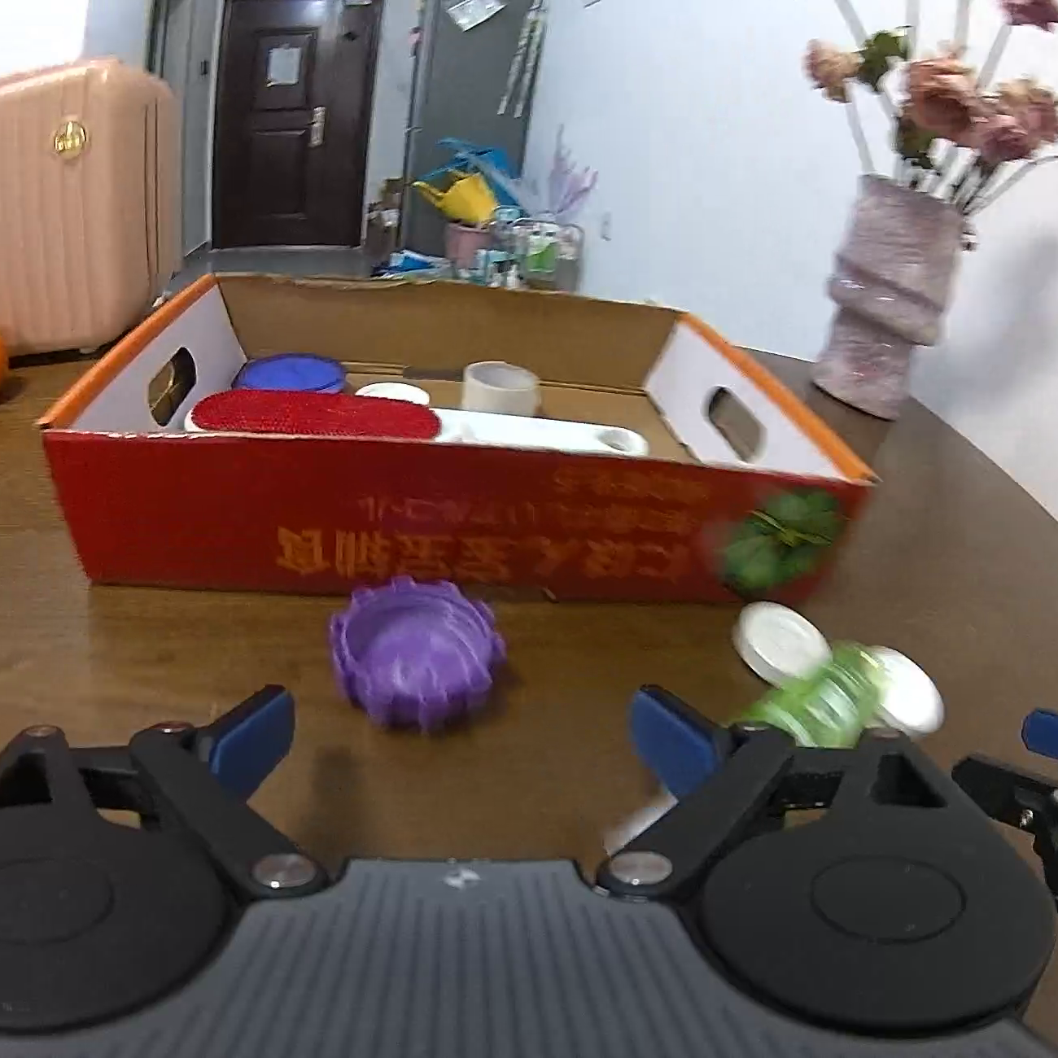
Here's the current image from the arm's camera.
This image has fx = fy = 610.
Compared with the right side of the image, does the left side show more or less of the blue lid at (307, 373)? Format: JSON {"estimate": "more"}
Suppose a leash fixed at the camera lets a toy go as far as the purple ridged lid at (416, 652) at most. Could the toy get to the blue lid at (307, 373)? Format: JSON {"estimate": "no"}
